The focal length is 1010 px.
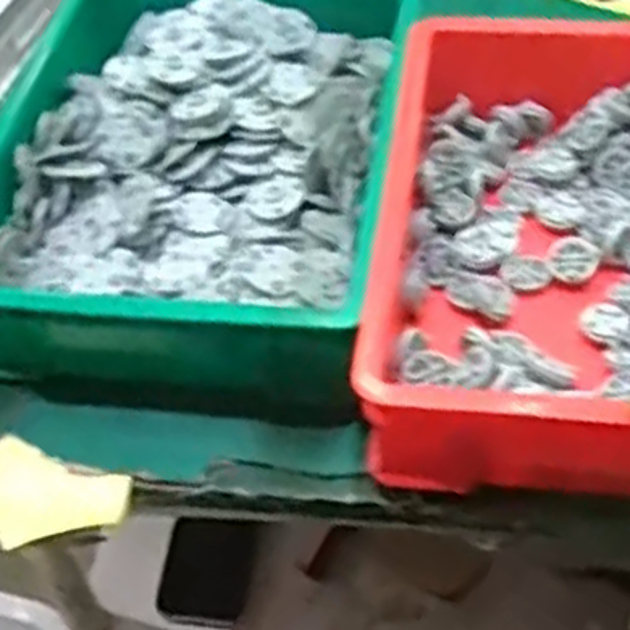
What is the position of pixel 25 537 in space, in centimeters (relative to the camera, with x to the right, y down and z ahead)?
(-16.2, 12.4, 55.7)

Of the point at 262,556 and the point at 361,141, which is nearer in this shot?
the point at 361,141

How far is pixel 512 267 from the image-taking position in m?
0.699

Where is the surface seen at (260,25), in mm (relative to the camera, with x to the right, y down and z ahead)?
(-43, -227, 810)

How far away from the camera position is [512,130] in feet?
2.575

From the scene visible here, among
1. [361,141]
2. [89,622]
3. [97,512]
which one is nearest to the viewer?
[97,512]

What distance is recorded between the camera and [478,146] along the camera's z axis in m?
0.783

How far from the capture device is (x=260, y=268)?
0.658m

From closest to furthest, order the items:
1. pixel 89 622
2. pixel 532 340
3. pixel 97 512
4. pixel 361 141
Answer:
pixel 97 512
pixel 532 340
pixel 361 141
pixel 89 622

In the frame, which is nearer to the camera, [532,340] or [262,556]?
[532,340]

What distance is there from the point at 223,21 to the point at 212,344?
12.55 inches

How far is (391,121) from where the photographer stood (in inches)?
27.47

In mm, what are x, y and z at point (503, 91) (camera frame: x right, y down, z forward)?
(148, -175, 806)

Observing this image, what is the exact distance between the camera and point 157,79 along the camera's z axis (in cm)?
77.2

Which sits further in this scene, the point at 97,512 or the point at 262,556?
the point at 262,556

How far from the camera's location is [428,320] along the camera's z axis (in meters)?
0.678

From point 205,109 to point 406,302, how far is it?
0.711 ft

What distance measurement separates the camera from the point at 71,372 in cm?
66.6

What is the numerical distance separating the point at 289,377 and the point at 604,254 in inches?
9.23

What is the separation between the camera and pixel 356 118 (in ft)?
2.403

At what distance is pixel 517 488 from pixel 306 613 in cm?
33.2

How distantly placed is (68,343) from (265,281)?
13.1 cm

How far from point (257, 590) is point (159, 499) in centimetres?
29.1
